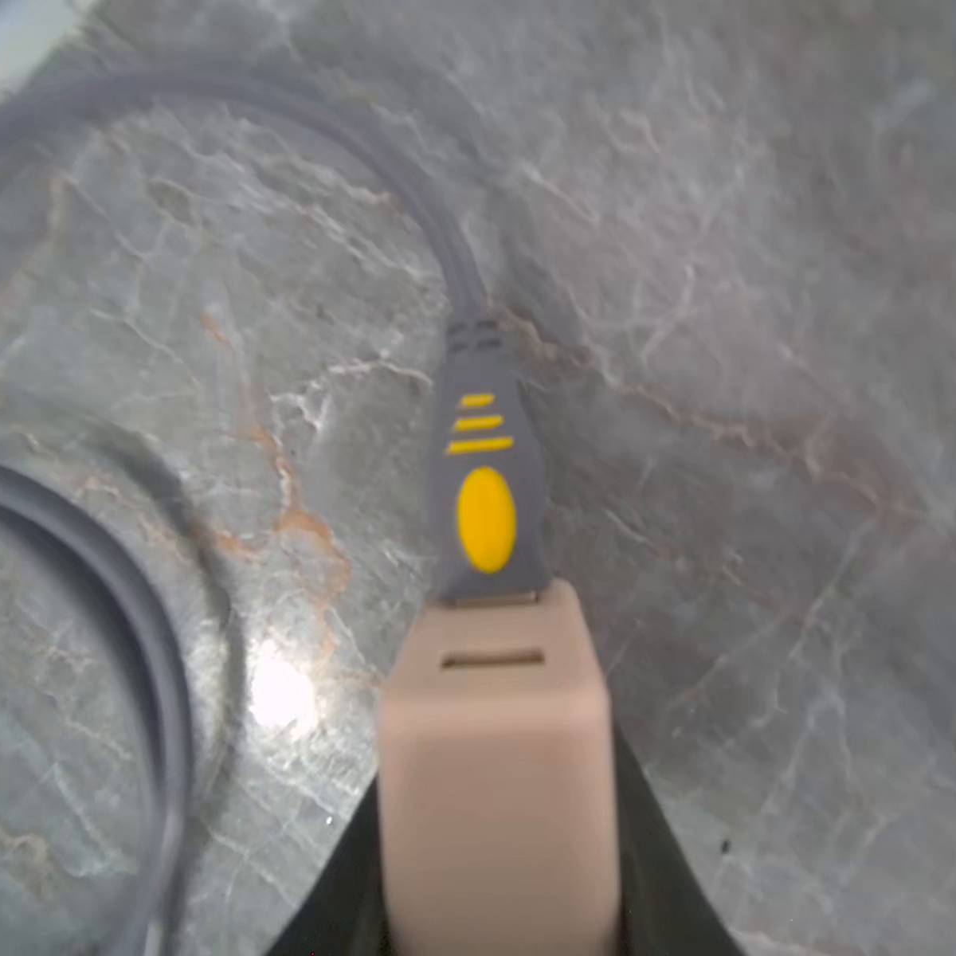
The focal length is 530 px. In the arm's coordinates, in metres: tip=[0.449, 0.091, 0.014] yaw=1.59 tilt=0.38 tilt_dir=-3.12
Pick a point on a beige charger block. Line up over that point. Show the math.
Beige charger block: pixel (495, 785)
Going straight down, the gripper lands at: (501, 761)
Error right in the picture ~ -0.001 m
Error up in the picture ~ 0.023 m, ignoring height (the point only appears below the landing spot because of the viewpoint)
Picture right, in the arm's axes = (cos(yaw), sin(yaw)) = (cos(1.59), sin(1.59)) = (-0.019, 1.000)
Picture up, in the arm's axes = (-sin(yaw), cos(yaw)) = (-1.000, -0.019)
Move = error right * picture right + error up * picture up = -0.001 * (-0.019, 1.000) + 0.023 * (-1.000, -0.019) = (-0.023, -0.001) m
Target = tip + move = (0.449, 0.091) + (-0.023, -0.001) = (0.426, 0.090) m
Distance to move = sqrt((-0.023)**2 + (-0.001)**2) = 0.023 m
Lined up before the move (within 0.02 m)? 0.023 >= 0.02, so no
